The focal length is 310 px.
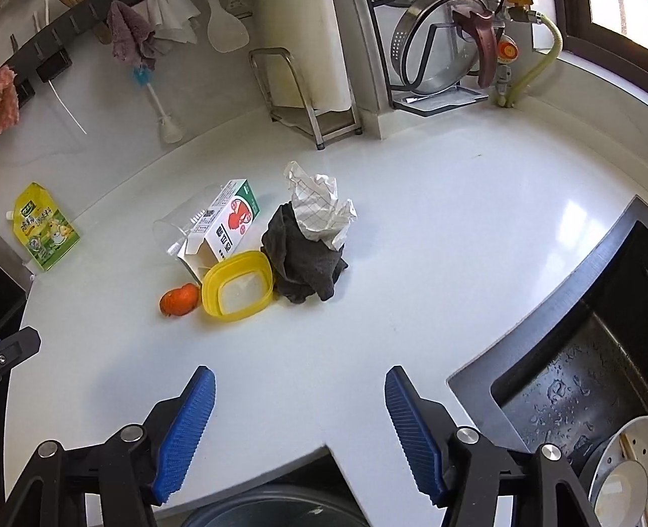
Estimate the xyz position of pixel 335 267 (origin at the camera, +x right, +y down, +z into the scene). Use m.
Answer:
(0.010, 0.004, 0.265)

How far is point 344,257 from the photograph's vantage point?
295 mm

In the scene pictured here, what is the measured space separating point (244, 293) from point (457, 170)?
29.6 cm

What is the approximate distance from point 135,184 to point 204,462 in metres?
0.56

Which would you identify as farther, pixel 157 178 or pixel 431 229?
pixel 157 178

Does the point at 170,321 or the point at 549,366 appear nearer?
the point at 549,366

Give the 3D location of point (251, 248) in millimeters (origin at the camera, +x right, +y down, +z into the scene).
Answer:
(-80, -18, 336)

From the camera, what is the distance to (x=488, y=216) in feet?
0.96

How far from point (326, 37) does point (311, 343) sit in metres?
0.34

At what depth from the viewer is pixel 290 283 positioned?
0.877 ft

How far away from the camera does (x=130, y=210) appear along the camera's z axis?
0.51 m

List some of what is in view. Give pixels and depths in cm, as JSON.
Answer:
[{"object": "dark cloth", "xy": [303, 259], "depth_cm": 25.8}, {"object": "orange peel", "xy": [181, 299], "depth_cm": 28.1}, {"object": "yellow-rimmed lid", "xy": [237, 283], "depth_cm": 30.2}, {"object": "small open carton", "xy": [227, 227], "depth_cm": 32.1}, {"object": "crumpled paper", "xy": [321, 204], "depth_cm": 23.7}]

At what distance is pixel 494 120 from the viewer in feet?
1.45

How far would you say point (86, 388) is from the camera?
252 millimetres

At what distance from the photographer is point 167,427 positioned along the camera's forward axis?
0.231 ft

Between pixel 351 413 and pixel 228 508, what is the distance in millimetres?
166

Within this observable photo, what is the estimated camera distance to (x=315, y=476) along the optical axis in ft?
0.73

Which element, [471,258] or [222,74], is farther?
[222,74]
